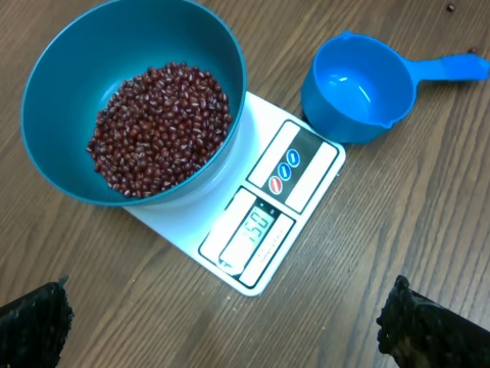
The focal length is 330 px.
Which way is the blue scoop seen at <358, 93> from the fingertips, left or right, and how far?
(1) right 11.7 centimeters
(2) left 11.7 centimeters

(1)

Check whether the end effector's approach axis comes within 5 centimeters of the white scale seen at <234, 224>.
(1) No
(2) Yes

(1)

Is the blue bowl seen at <134, 35> found on the right side of the jaws from the camera's view?
(1) Yes
(2) No

(2)

